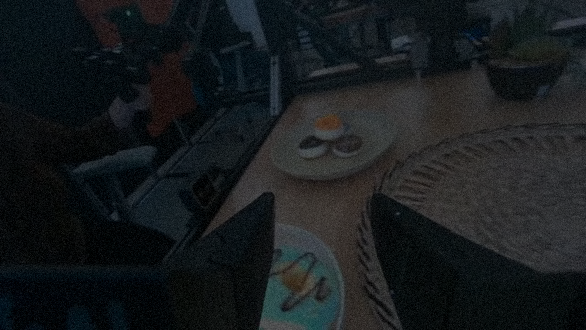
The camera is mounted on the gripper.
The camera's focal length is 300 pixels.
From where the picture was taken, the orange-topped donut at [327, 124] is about 46.0 centimetres away.
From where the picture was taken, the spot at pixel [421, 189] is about 34.7 centimetres away.
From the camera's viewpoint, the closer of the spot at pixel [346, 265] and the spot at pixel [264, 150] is the spot at pixel [346, 265].
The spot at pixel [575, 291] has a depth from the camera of 3.6 centimetres.
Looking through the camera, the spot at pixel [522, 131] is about 38.3 centimetres away.
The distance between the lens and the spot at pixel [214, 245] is 7.0 centimetres.
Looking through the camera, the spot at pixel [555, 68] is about 40.6 centimetres away.
